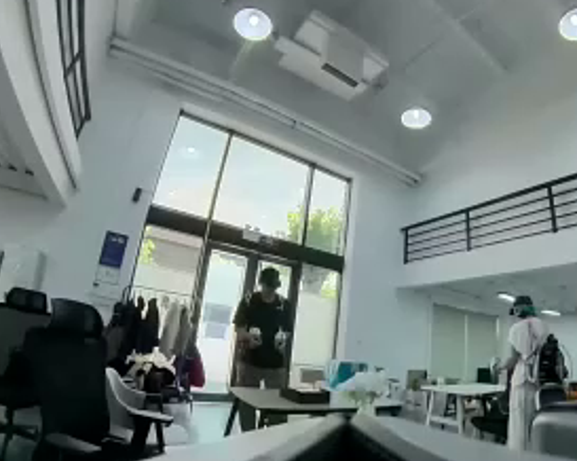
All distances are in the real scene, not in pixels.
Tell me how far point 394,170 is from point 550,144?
9.786 ft

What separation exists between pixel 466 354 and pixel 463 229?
2.981m

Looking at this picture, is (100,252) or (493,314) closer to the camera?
(100,252)

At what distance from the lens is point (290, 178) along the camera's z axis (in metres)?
5.852

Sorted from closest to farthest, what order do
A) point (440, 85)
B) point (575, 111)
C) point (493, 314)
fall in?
point (575, 111)
point (440, 85)
point (493, 314)

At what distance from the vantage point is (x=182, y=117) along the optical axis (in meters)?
5.202

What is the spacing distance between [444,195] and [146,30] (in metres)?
5.873

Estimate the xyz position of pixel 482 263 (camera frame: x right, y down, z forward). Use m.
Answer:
(3.004, 0.479, 4.361)

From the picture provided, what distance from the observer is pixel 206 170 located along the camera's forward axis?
16.954 feet

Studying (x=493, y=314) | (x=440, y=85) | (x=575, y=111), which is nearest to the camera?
(x=575, y=111)

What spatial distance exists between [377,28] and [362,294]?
453.1 cm

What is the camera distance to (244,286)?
4.997 metres

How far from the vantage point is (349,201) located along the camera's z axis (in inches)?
240.78

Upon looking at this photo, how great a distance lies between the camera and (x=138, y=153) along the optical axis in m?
4.545

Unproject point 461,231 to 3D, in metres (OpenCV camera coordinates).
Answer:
(2.917, -0.017, 4.901)

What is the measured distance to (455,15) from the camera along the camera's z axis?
401.5 centimetres

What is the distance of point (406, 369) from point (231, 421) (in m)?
4.515

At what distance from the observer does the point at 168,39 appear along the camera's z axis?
4841 millimetres

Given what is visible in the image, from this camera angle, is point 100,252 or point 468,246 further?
point 468,246

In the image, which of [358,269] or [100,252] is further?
[358,269]

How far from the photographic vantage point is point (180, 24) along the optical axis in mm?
4848

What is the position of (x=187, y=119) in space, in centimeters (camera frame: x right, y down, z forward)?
(-170.9, -185.1, 523.2)

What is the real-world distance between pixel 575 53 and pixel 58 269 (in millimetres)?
8169
